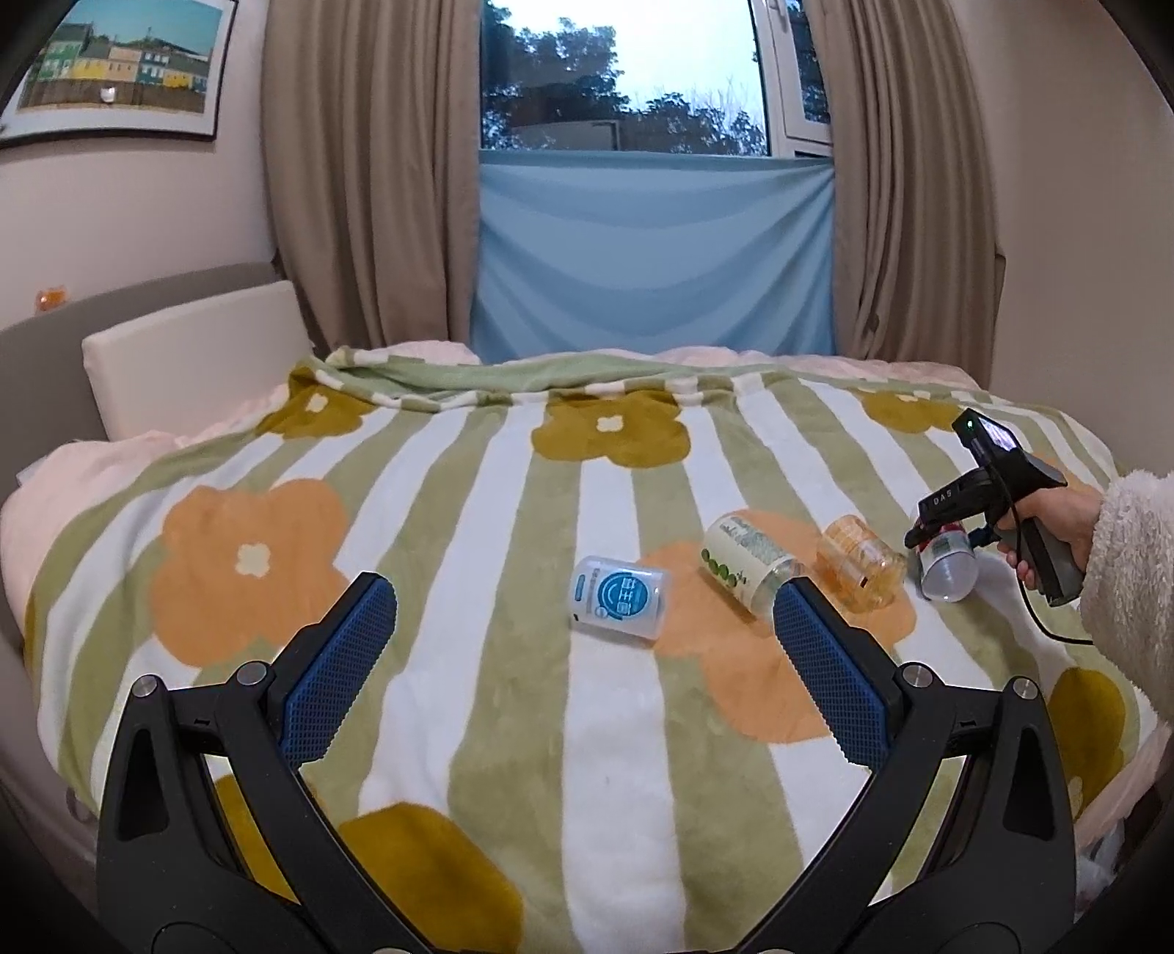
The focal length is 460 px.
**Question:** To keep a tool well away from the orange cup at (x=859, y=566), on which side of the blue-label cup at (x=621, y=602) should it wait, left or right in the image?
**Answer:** left

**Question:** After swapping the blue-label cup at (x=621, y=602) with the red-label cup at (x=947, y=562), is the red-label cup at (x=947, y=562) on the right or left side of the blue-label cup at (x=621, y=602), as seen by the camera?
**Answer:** left

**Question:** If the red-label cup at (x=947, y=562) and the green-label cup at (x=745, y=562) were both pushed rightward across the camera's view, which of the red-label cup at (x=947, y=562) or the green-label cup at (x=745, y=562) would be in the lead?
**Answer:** the red-label cup

